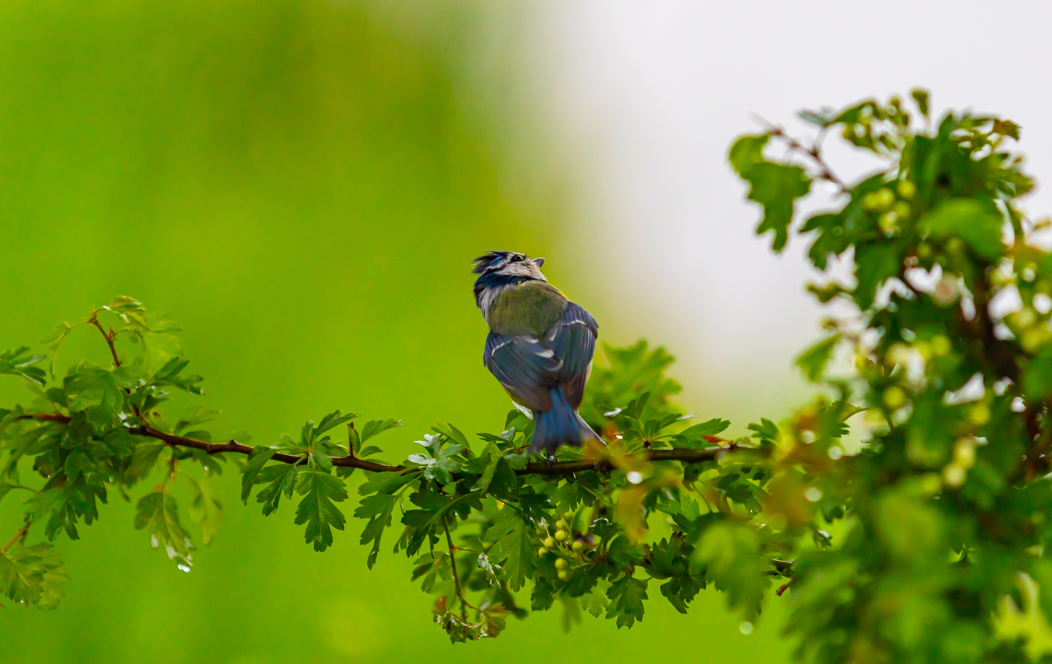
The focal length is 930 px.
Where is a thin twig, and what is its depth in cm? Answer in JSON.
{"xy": [373, 466], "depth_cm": 46.7}
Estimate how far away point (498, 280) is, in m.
0.699
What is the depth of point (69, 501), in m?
0.475
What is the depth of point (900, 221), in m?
0.343
